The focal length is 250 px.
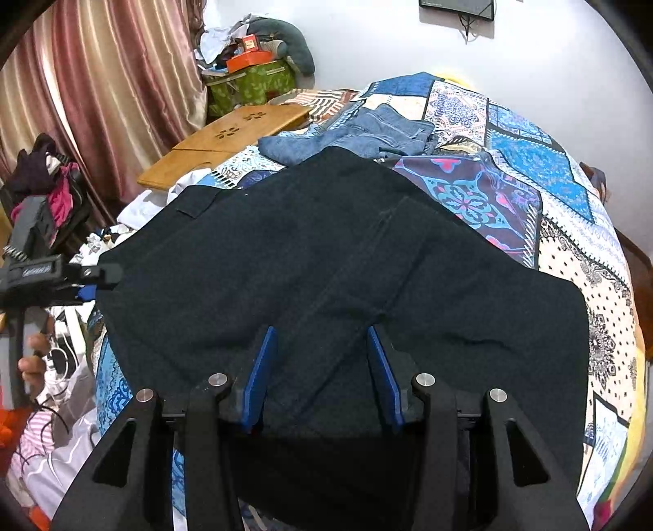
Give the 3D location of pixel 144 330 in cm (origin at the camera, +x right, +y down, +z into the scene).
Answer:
(-11.9, 4.0, 13.8)

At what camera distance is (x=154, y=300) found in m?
0.15

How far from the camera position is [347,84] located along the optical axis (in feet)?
4.23

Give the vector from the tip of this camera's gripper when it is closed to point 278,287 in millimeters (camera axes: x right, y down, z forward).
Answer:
(-25, -27, 15)

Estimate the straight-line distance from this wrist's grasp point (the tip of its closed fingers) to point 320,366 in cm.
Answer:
1.7

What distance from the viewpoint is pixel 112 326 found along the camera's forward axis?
0.459 feet

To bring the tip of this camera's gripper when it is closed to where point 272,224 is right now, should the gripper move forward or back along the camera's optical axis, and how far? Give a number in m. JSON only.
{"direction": "forward", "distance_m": 0.043}

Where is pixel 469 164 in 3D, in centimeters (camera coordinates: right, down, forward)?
(19.4, -13.7, 26.1)

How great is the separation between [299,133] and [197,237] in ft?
1.53

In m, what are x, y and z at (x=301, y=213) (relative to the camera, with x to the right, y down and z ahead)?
(-0.012, -0.040, 0.173)

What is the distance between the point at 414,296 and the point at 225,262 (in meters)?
0.12

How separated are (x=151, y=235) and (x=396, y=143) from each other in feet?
1.36

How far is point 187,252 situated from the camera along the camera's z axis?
17.4 centimetres

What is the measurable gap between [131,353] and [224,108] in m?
1.70

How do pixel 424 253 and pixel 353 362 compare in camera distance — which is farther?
pixel 424 253

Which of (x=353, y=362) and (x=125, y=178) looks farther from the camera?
(x=125, y=178)

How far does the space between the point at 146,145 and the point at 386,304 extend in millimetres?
1586

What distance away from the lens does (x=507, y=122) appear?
0.44m

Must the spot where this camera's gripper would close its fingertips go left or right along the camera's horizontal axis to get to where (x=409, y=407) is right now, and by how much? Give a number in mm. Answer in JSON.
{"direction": "right", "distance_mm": 26}

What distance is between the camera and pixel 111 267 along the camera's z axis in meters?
0.17

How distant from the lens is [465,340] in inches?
4.50

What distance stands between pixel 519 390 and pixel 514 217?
22.2cm

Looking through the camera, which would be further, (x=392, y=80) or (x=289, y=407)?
(x=392, y=80)

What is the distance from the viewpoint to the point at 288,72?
126.7 centimetres

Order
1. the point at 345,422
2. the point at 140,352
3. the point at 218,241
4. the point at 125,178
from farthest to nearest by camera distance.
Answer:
the point at 125,178
the point at 218,241
the point at 140,352
the point at 345,422

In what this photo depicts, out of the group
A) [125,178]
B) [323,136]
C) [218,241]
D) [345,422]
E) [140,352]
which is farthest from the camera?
[125,178]

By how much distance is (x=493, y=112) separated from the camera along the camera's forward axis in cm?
46.1
